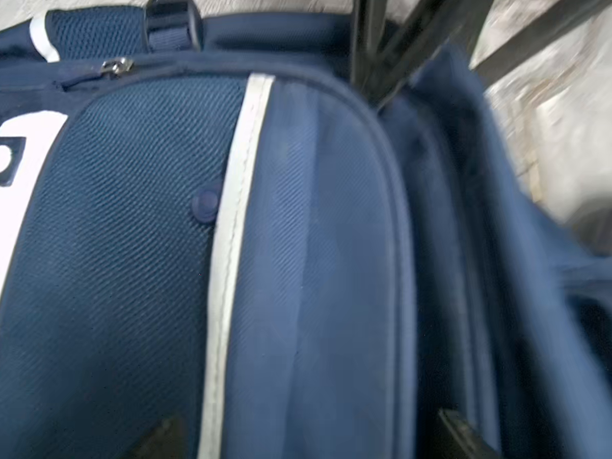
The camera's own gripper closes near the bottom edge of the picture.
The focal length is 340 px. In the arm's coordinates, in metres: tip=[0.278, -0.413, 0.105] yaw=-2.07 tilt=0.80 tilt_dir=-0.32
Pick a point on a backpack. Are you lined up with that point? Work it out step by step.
Backpack: pixel (219, 314)
Going straight down, the gripper lands at: (315, 436)
Error right in the image ≈ -0.026 m
Error up in the image ≈ 0.030 m
Image right, in the arm's axes = (cos(yaw), sin(yaw)) = (cos(-2.07), sin(-2.07)) = (-0.479, -0.878)
Image up, in the arm's axes = (-sin(yaw), cos(yaw)) = (0.878, -0.479)
Move = error right × image right + error up × image up = -0.026 × (-0.479, -0.878) + 0.030 × (0.878, -0.479) = (0.039, 0.008) m
Goal = tip + move = (0.278, -0.413) + (0.039, 0.008) = (0.317, -0.405) m
Distance to move = √(0.039² + 0.008²) = 0.040 m
Lined up (within 0.02 m)? 0.040 ≥ 0.02, so no
